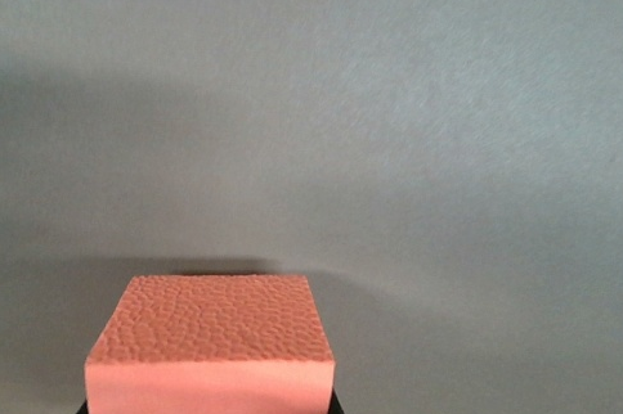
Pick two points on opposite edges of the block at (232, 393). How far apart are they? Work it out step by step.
Physical size ≈ 5.9 cm
Edges: (86, 393), (330, 393)
Size in the image = 330 - 86 = 244 px
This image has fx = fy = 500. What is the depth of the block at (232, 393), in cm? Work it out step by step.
Depth = focal length * physical size / size in the image = 500 * 5.9 / 244 = 12.1 cm
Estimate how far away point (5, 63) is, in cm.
17.7
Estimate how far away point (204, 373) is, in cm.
11.9
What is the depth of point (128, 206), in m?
0.19
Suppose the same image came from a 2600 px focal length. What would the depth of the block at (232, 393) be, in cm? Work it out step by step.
Depth = focal length * physical size / size in the image = 2600 * 5.9 / 244 = 62.9 cm
